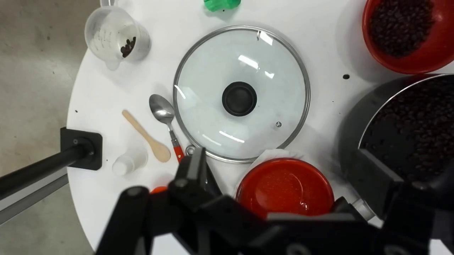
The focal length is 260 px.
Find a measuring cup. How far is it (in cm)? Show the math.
Location: (103, 39)
Edge pixels: (97, 56), (133, 19)
Size in pixels = √((133 − 97)² + (56 − 19)²) = 52 px
Real size ≈ 8.8 cm
Depth = focal length × real size / size in pixels = 260 × 8.8 / 52 = 44.0 cm
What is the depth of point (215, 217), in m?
0.089
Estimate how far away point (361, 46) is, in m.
0.445
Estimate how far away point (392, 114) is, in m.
0.449
